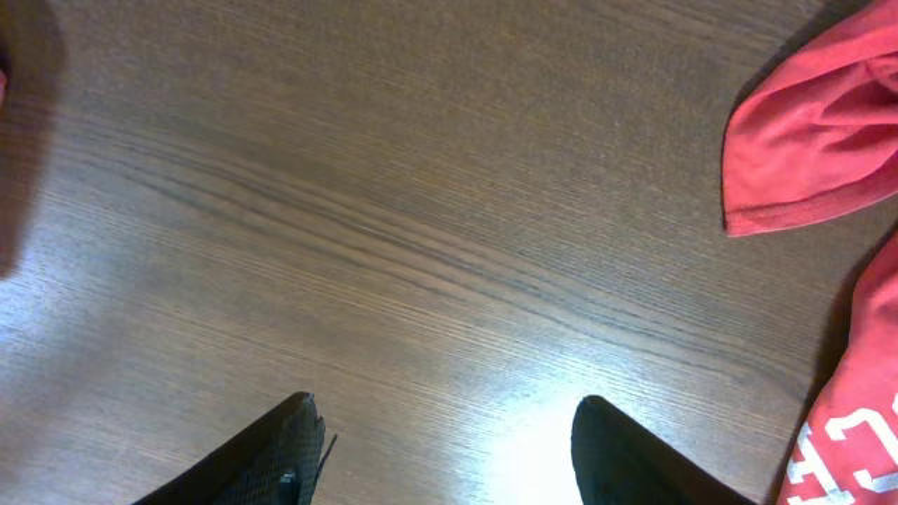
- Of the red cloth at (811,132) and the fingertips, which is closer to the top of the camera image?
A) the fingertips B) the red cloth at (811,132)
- B) the red cloth at (811,132)
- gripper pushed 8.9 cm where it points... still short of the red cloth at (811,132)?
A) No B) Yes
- B) Yes
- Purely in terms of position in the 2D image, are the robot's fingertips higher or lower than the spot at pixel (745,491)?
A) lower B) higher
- B) higher
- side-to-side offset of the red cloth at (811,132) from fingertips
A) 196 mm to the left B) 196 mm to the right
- B) 196 mm to the right
